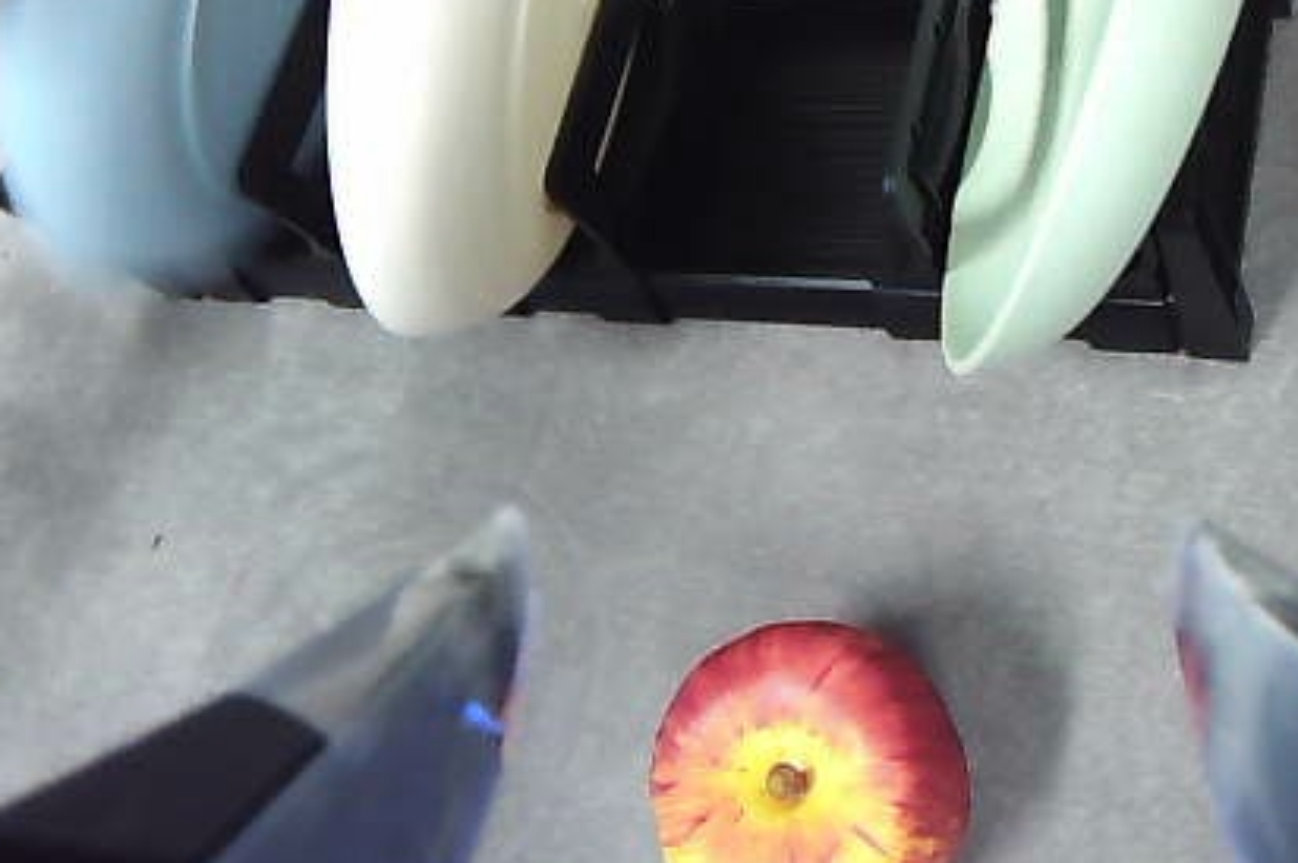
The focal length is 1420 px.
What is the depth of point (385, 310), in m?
0.346
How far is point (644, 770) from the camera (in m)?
0.384
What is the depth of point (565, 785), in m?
0.391
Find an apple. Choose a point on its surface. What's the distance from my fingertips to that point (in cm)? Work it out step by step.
Where the fingertips would meet: at (855, 562), depth ≈ 13.4 cm
Apple: at (808, 766), depth ≈ 30.7 cm
Forward = object depth - fingertip depth = 30.7 - 13.4 = 17.3 cm
Right of the fingertips ≈ -1.0 cm
Down from the fingertips ≈ 7.8 cm
Straight-line distance = sqrt(forward^2 + right^2 + down^2) = sqrt(17.3^2 + (-1.0)^2 + 7.8^2) = 19.0 cm
